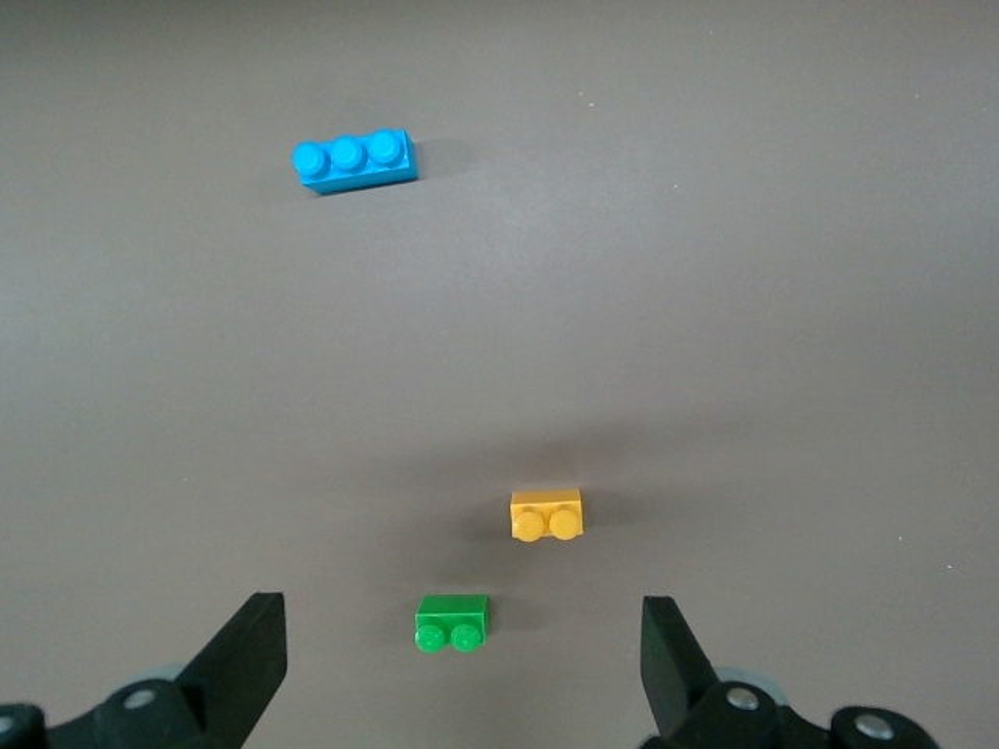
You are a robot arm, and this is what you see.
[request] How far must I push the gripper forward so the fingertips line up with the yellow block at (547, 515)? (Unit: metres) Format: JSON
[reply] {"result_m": 0.365}
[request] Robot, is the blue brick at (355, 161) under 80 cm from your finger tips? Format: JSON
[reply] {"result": true}
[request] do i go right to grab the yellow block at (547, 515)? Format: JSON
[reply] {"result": true}
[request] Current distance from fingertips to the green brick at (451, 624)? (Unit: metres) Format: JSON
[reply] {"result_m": 0.409}
